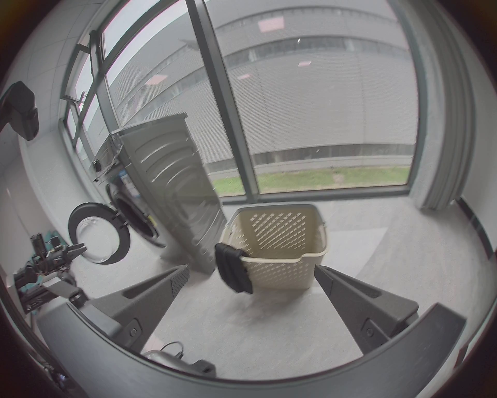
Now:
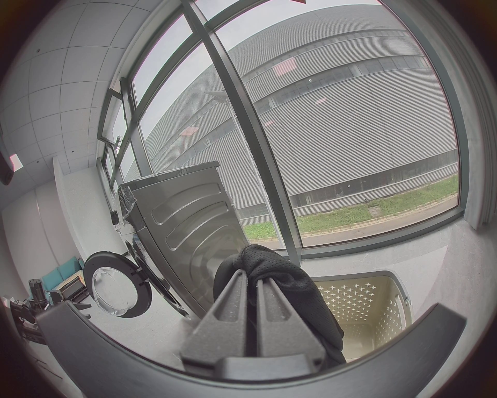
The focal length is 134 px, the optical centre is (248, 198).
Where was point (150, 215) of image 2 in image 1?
[134, 154]
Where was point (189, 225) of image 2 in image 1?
[163, 162]
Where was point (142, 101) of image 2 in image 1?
[111, 53]
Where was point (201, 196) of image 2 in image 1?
[172, 141]
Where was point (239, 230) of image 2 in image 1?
[203, 170]
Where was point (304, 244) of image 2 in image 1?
[261, 191]
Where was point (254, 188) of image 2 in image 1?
[219, 137]
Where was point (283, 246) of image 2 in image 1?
[243, 191]
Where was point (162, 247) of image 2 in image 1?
[144, 178]
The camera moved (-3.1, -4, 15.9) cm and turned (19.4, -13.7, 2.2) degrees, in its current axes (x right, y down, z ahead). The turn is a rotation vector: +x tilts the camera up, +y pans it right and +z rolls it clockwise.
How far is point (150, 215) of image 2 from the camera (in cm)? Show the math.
In image 1: (134, 154)
Lens distortion: too large to triangulate
Estimated depth ≈ 30.8 cm
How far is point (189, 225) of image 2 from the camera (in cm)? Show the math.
In image 1: (163, 162)
Lens distortion: too large to triangulate
Estimated depth ≈ 40.4 cm
